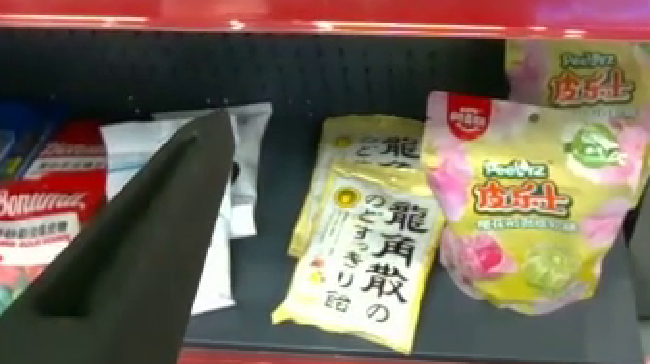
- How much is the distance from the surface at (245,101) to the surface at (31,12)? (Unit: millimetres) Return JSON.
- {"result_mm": 465}
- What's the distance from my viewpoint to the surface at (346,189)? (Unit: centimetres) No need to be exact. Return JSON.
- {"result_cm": 65}
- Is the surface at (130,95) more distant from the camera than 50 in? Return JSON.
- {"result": false}
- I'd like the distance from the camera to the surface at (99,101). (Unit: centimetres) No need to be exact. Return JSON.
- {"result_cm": 80}
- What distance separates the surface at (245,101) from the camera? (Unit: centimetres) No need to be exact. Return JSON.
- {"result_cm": 75}
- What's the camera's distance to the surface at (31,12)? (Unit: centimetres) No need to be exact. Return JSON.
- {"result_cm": 29}
